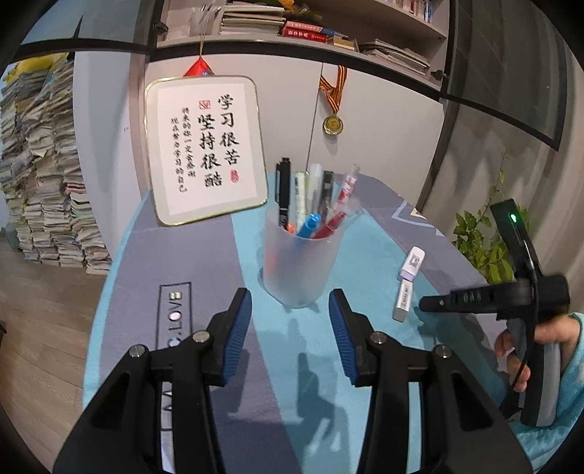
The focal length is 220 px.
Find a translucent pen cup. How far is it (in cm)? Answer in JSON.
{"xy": [296, 264], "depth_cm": 19.0}
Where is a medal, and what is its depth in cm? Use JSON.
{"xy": [333, 124], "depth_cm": 61.1}
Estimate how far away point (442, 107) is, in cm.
61.8
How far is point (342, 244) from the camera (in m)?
0.328
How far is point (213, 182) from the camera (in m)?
0.328
